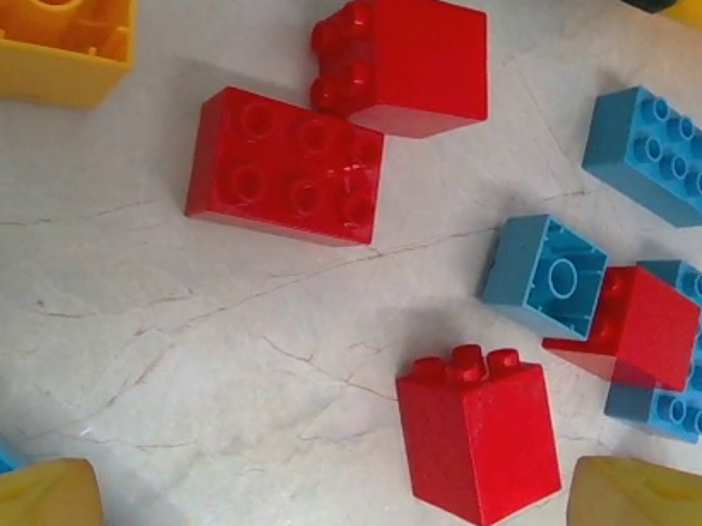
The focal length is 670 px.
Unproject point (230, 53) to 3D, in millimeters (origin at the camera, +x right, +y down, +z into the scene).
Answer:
(-34, -58, 184)

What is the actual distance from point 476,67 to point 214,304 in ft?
0.32

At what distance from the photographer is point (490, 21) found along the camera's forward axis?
236 millimetres

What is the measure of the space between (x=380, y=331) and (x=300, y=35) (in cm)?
9.2

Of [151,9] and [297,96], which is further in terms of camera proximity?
[297,96]

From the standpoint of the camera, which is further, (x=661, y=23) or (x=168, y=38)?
(x=661, y=23)

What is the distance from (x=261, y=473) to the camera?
0.612 ft

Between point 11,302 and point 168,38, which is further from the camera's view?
point 168,38

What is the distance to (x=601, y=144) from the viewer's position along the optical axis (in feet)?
0.83

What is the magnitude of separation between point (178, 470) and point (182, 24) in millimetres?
118

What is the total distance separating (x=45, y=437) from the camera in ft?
0.52

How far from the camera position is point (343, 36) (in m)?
0.18

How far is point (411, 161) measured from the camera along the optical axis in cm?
21.6

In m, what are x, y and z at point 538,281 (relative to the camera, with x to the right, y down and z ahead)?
(0.060, 0.006, 0.218)

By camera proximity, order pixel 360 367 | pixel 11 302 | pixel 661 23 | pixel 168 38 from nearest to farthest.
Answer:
pixel 11 302, pixel 168 38, pixel 360 367, pixel 661 23

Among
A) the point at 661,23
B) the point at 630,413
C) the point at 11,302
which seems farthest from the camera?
the point at 661,23

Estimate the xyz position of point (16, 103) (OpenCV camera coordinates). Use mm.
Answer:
(-80, -38, 155)

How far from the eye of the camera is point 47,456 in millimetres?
158

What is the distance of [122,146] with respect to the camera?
168mm

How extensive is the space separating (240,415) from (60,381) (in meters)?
0.05

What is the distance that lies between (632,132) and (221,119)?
0.16 meters

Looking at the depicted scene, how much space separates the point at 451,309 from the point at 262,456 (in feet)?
0.26

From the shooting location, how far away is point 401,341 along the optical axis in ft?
0.70
